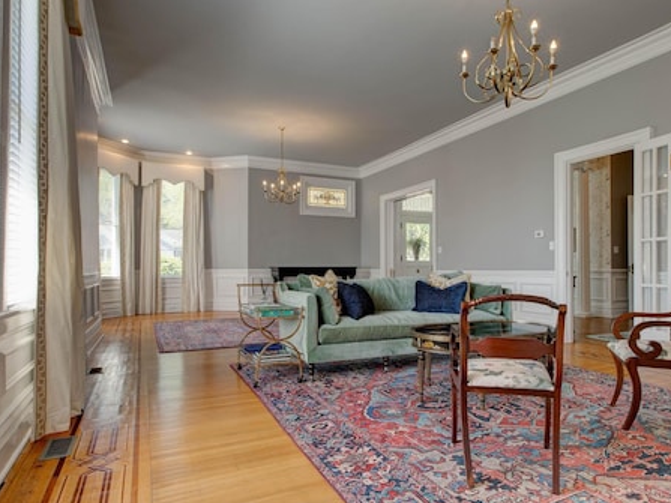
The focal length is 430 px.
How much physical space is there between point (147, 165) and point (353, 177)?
13.3 feet

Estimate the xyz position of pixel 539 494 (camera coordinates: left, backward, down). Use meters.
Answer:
(-0.83, -1.62, 0.99)

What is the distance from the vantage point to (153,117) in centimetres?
657

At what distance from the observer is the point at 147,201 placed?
8.35 meters

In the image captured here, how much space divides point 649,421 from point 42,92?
3.96 m

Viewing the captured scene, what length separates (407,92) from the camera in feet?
17.5

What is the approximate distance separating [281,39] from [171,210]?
525cm

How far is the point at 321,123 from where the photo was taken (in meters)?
6.62

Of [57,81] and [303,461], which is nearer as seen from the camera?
[303,461]

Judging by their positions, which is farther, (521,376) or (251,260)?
(251,260)

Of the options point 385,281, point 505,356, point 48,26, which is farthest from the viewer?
point 385,281

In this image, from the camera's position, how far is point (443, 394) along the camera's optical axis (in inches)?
118

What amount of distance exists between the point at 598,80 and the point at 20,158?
5.07 metres

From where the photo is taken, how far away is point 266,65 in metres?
4.79

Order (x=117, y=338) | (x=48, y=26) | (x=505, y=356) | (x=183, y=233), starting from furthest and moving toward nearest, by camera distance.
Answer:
1. (x=183, y=233)
2. (x=117, y=338)
3. (x=48, y=26)
4. (x=505, y=356)

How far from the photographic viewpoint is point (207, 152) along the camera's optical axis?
8.47m

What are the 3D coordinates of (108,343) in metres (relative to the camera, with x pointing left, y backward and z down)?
(2.71, -5.33, 1.12)

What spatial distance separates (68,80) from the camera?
2.81 metres

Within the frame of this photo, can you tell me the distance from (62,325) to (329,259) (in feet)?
22.5

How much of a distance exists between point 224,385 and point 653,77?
478 centimetres

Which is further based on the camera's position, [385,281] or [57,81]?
[385,281]

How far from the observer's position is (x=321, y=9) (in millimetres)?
3718

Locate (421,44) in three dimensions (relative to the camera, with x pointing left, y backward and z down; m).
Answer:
(-0.84, -4.18, -2.00)
